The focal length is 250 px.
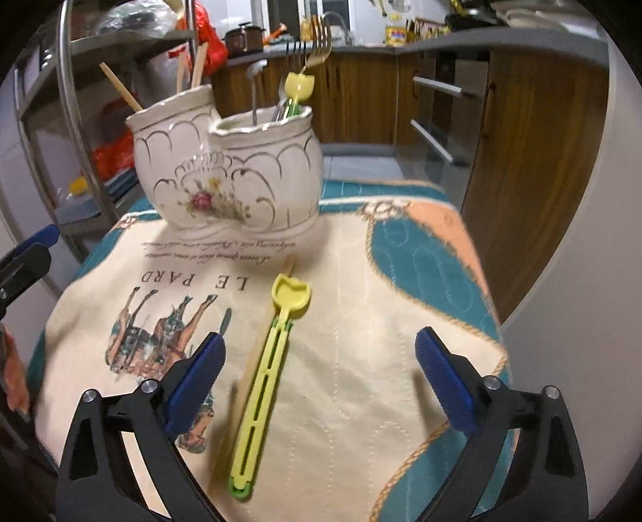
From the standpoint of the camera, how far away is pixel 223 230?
0.718 ft

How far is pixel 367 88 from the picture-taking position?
3.971ft

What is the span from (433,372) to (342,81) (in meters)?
1.604

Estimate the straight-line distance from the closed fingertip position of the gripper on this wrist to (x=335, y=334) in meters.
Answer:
0.015

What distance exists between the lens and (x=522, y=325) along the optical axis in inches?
9.24

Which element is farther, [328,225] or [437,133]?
[437,133]

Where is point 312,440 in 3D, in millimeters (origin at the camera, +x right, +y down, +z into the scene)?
(-5, 85, 98)

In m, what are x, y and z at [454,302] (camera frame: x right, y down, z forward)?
(0.090, 0.025, 0.148)

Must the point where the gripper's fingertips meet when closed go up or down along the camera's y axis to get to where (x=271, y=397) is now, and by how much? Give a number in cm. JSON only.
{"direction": "down", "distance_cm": 3.1}

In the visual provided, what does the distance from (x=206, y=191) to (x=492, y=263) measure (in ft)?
1.856

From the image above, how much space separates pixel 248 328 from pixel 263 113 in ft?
0.588

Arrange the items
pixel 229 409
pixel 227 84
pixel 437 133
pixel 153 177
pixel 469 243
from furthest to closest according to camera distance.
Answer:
pixel 227 84
pixel 437 133
pixel 469 243
pixel 153 177
pixel 229 409

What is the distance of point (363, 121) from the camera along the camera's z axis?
1.375 m

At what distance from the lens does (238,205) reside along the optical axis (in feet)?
0.566

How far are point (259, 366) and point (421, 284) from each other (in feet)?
0.388

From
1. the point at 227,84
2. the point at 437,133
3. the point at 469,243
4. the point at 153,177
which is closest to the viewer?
the point at 153,177

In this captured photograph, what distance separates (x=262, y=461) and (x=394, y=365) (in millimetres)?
87

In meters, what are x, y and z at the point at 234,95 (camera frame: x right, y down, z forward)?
(-0.571, -1.115, 1.267)

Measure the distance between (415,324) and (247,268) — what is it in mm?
127

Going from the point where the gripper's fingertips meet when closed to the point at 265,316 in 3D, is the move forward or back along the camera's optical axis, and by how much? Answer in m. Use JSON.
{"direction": "forward", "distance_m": 0.022}

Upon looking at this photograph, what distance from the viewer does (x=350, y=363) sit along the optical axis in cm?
12.8

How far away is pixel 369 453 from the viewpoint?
0.299 feet

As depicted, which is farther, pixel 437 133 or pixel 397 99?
pixel 397 99

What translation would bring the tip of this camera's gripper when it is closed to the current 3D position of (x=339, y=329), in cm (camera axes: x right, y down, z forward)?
(0.9, 0.1, 1.4)

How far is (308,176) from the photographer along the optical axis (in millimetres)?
172

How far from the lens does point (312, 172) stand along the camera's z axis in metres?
0.174
